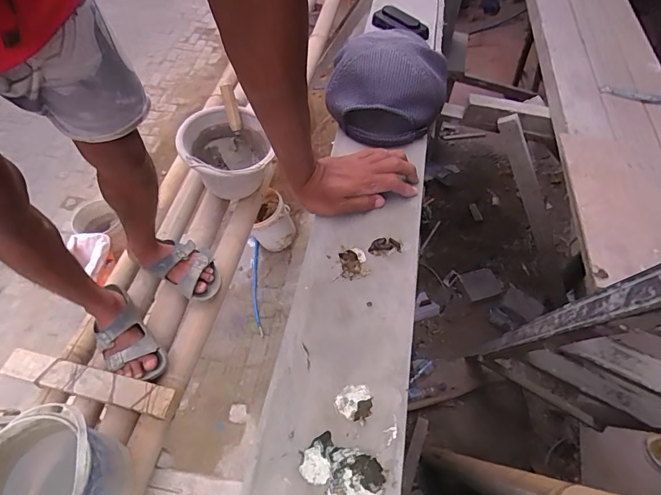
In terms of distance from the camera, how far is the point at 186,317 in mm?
960

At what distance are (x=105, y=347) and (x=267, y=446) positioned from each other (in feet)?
2.134

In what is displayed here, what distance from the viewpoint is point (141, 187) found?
0.727 m

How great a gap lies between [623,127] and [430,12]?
62.2 cm

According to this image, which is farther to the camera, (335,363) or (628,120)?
(628,120)

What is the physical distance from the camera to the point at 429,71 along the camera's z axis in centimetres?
56.4

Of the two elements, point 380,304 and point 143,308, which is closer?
point 380,304

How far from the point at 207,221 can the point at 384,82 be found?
2.206ft

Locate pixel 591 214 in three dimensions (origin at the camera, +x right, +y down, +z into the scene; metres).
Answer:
(0.552, -0.071, 0.899)

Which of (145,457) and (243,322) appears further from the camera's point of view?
(243,322)

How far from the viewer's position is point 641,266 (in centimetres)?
81.3

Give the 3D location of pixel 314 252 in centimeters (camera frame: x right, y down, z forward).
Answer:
(-1.9, 0.6, 49.7)

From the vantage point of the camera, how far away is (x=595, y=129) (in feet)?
3.445

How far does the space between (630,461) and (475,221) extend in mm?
1294

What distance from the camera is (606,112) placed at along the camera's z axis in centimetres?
109.2

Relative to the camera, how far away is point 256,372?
2249mm

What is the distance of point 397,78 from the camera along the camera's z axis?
0.553 metres

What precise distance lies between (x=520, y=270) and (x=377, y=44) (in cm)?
191.6

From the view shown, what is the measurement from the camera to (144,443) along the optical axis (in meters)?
0.826

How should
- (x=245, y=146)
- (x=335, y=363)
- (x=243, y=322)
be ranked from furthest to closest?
(x=243, y=322)
(x=245, y=146)
(x=335, y=363)

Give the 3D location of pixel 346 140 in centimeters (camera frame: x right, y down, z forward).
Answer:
(2.2, -14.9, 58.8)

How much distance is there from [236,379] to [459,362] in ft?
3.763

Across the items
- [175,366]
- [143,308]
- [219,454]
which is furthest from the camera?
[219,454]
